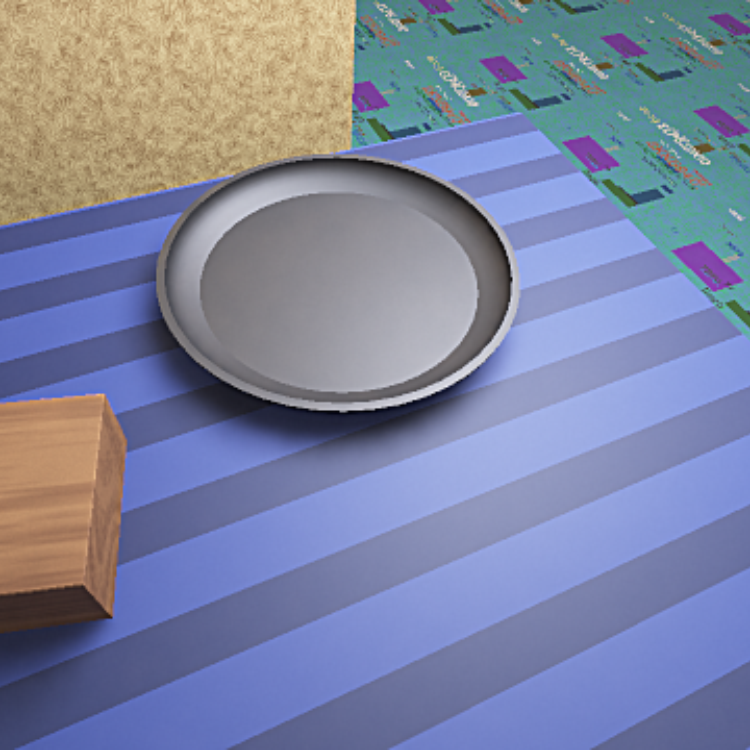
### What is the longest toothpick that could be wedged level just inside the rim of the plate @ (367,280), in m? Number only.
0.178

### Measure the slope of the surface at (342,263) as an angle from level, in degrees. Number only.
0

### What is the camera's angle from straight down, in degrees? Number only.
37

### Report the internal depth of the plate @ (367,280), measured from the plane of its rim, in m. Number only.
0.013

